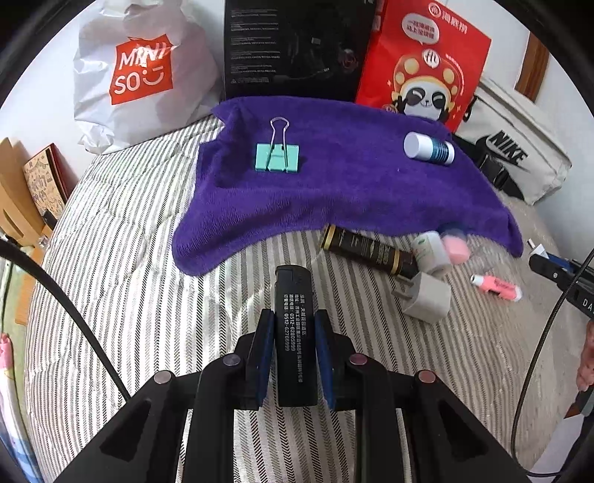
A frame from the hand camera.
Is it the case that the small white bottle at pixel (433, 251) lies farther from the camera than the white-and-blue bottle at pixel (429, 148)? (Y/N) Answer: N
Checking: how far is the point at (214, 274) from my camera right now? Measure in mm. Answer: 155
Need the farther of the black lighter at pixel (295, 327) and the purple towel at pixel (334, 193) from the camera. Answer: purple towel
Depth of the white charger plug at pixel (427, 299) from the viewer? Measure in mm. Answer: 130
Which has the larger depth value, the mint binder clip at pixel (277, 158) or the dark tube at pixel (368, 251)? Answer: mint binder clip
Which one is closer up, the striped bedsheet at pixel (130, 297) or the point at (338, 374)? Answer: point at (338, 374)
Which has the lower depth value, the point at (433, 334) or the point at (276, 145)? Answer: point at (433, 334)
